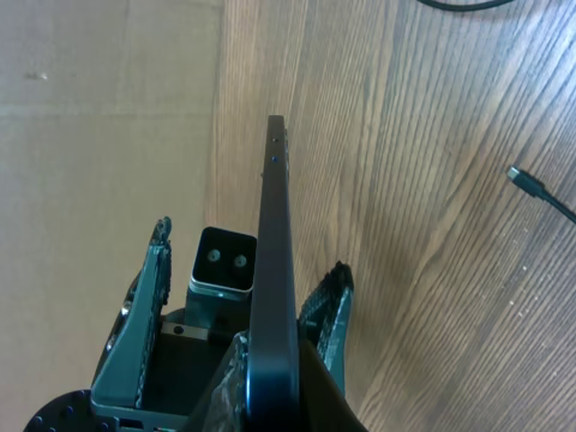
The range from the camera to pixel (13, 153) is 0.443 m.
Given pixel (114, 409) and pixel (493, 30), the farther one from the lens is pixel (493, 30).
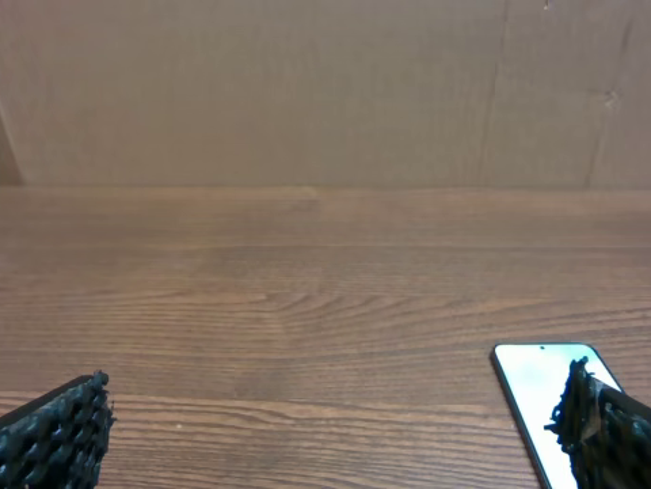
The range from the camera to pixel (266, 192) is 0.613 m.
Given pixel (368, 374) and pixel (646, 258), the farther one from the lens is pixel (646, 258).
